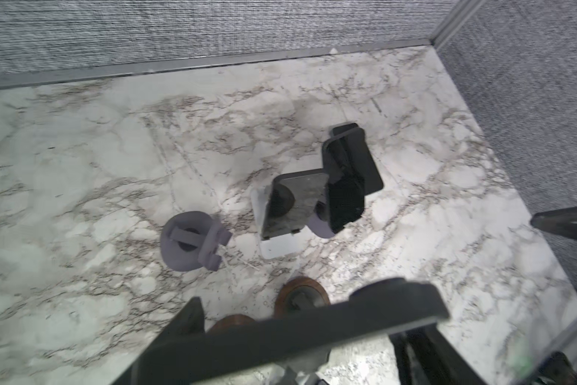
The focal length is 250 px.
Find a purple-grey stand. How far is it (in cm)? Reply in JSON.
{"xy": [195, 233], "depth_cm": 36.4}
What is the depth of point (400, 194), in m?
0.520
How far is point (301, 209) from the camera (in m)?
0.350
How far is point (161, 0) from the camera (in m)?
0.415
